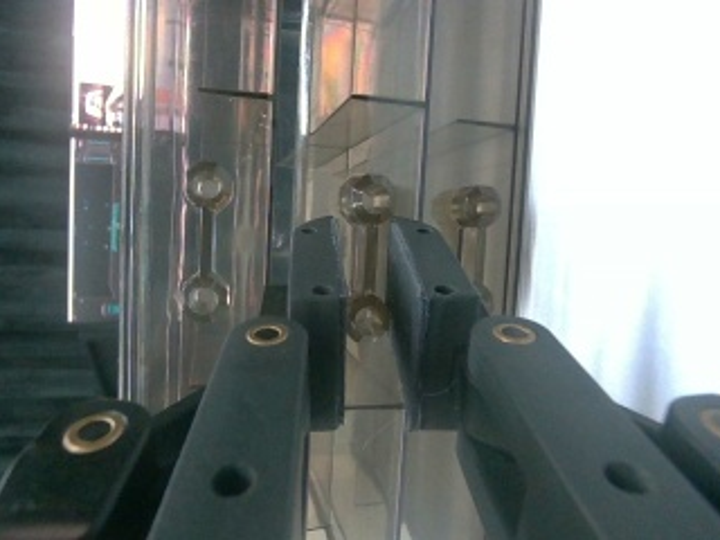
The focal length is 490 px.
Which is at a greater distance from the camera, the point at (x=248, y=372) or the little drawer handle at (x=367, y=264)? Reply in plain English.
The little drawer handle at (x=367, y=264) is deeper.
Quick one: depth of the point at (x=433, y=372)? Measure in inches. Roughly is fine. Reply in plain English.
Around 3 inches.
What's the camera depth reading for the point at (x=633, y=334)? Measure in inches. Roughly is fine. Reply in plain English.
It's 4 inches away.
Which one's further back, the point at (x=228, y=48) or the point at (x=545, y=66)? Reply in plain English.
I'd go with the point at (x=545, y=66).
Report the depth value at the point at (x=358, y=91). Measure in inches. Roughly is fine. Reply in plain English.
About 4 inches from the camera.
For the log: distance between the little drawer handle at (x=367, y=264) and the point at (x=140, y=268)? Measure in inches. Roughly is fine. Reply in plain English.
The distance is about 2 inches.
